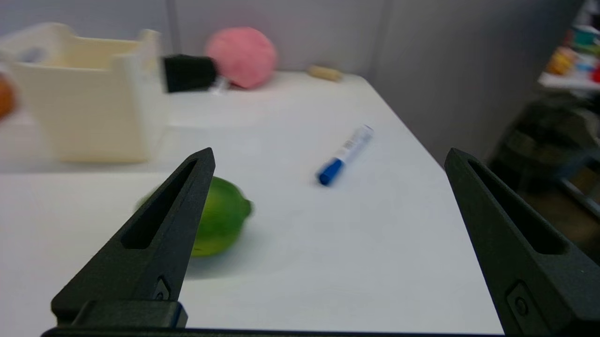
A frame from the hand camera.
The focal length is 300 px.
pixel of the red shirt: no red shirt in this image
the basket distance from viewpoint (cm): 29.7
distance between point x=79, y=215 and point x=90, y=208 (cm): 1.1
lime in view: 1
